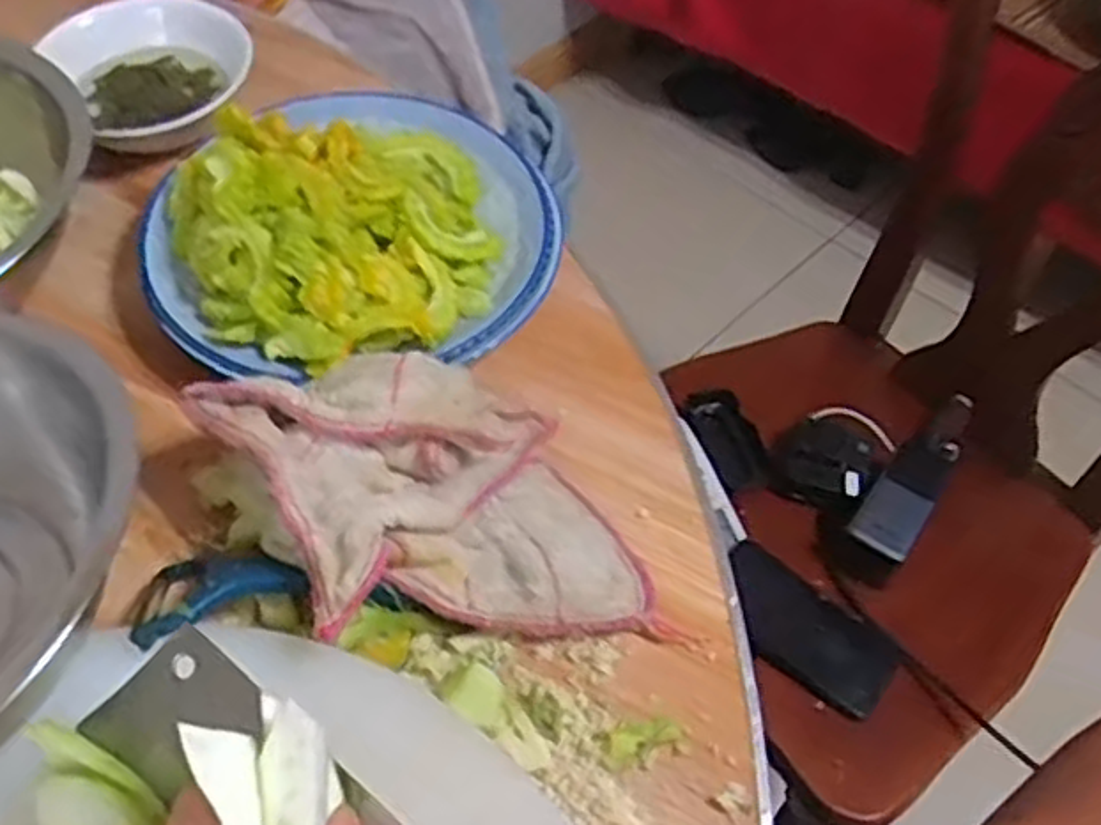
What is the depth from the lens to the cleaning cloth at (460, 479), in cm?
48.7
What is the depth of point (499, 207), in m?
0.548
